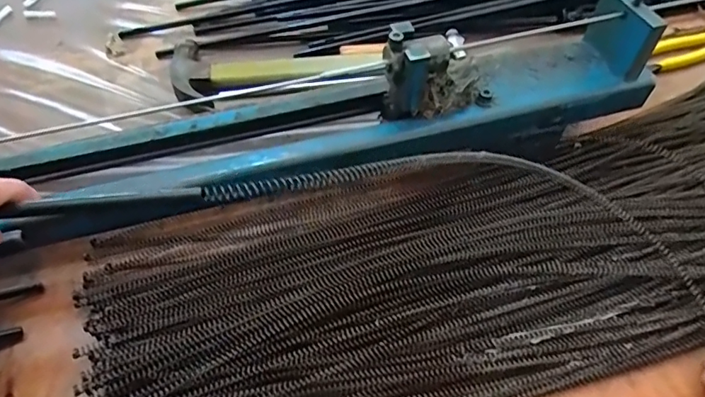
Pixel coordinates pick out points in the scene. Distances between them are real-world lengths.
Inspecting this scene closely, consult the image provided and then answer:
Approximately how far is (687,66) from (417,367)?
0.517 meters

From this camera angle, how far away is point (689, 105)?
1.837ft

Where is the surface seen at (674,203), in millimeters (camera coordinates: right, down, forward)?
(295, 4, 478)

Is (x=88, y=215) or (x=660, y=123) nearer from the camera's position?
(x=88, y=215)

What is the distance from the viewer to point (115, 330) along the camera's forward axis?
0.402 m

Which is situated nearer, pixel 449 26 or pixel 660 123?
pixel 660 123

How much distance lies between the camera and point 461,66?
457mm

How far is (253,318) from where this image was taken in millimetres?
399

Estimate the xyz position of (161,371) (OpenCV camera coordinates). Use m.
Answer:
(-0.141, 0.127, 0.370)

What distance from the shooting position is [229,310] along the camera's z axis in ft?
1.328

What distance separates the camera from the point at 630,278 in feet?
1.442

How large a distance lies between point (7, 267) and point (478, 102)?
0.456 meters

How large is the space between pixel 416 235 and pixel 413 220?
0.067 ft

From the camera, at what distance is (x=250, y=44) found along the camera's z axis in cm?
66.1

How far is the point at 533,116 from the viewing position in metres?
0.481

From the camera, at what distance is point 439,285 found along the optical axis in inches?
16.83

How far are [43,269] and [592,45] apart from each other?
57.4 cm

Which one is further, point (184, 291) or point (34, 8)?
point (34, 8)

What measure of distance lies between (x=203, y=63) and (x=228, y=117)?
19.3 centimetres

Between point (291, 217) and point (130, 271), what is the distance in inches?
6.12

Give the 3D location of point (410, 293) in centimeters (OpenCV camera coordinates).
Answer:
(4.8, 7.8, 42.4)

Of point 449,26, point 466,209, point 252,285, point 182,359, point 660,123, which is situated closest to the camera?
point 182,359

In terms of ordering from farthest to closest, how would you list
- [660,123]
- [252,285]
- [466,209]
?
[660,123] → [466,209] → [252,285]
